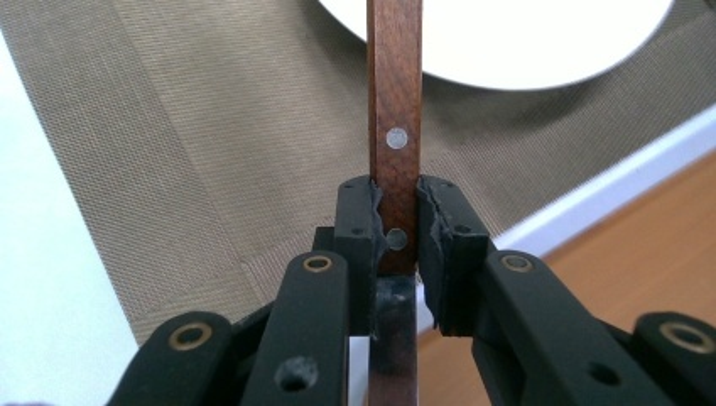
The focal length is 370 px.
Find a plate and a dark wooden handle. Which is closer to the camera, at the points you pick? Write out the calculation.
Plate: pixel (515, 44), depth ≈ 18.7 cm
Dark wooden handle: pixel (406, 90), depth ≈ 9.4 cm
Depths: 9.4 < 18.7
Closer: dark wooden handle
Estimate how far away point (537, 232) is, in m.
0.187
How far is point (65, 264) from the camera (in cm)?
17.1
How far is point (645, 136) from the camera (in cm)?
20.5
